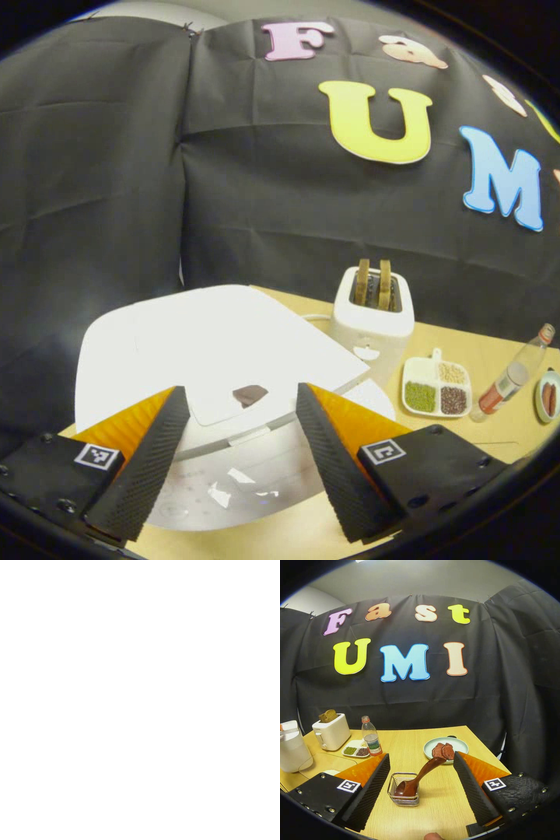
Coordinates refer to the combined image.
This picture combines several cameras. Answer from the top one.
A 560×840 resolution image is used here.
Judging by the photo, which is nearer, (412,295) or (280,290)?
(412,295)

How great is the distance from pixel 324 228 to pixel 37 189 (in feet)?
2.693

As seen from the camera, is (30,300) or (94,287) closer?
(30,300)

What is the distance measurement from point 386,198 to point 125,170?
782mm

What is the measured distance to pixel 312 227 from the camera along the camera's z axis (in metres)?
0.705

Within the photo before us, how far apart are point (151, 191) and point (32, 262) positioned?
47.1 cm

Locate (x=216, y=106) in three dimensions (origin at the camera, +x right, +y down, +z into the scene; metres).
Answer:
(-0.183, -0.679, 0.636)

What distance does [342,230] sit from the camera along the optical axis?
2.236ft

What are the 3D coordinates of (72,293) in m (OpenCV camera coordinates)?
(-0.602, 0.045, 0.540)

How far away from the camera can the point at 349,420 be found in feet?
0.340

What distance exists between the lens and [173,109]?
2.135 feet

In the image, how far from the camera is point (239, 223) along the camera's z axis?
30.46 inches

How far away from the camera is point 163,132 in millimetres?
662

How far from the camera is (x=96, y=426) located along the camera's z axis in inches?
2.87

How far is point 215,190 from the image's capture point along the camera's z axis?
756 mm

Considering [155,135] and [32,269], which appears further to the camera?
[155,135]

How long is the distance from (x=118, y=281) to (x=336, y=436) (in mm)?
814

